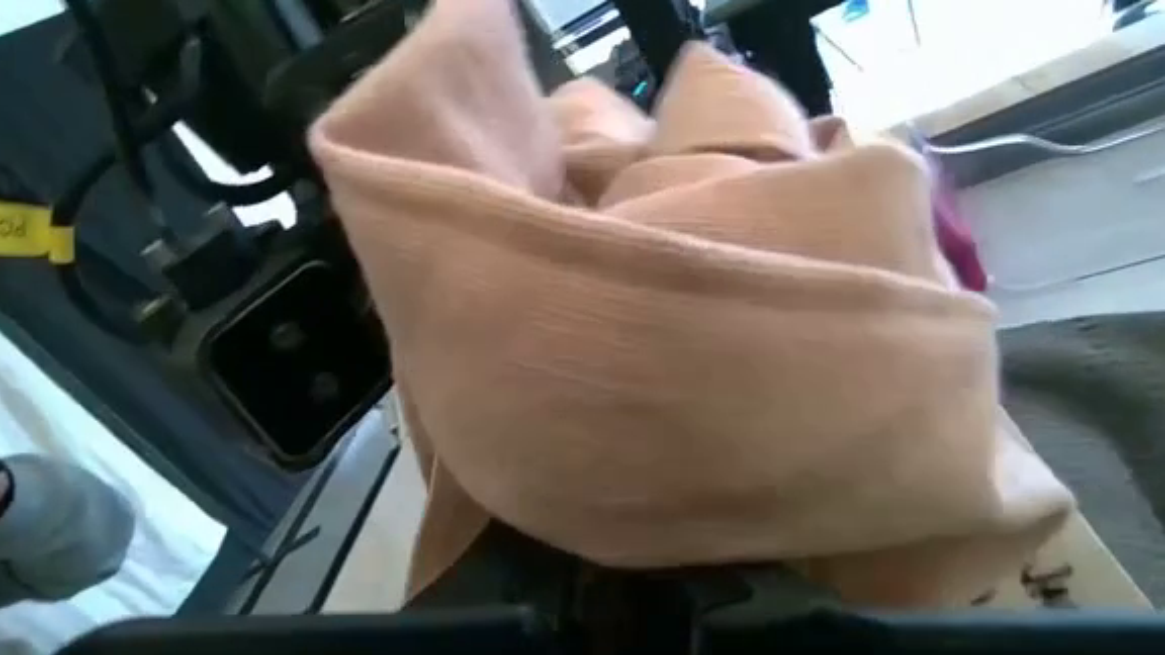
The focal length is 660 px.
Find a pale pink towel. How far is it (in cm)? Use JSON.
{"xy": [694, 346], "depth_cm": 6.8}
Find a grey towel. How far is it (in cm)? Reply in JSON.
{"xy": [1081, 362], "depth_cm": 27.4}
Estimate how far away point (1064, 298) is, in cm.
36.2
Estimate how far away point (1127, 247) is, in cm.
36.9
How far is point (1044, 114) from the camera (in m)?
0.519
